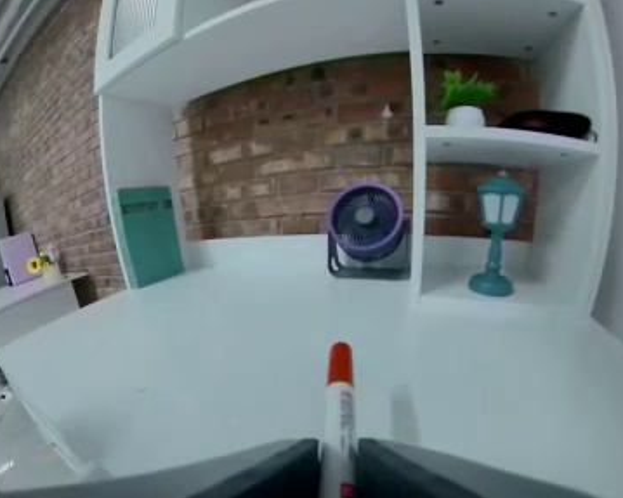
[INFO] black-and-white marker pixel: not in frame
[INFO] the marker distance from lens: 77 millimeters
